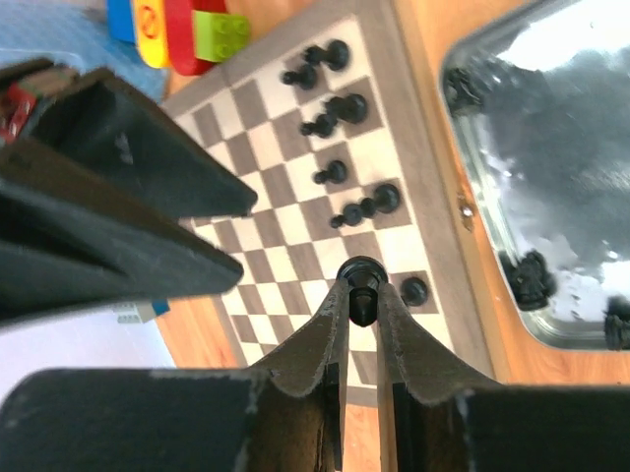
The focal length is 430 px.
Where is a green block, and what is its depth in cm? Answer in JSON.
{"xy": [220, 29], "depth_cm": 29.7}
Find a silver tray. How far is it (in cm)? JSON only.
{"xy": [611, 102], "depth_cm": 19.9}
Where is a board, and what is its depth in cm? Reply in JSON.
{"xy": [240, 112], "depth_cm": 31.4}
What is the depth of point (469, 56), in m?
0.225
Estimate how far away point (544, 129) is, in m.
0.219
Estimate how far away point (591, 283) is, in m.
0.235
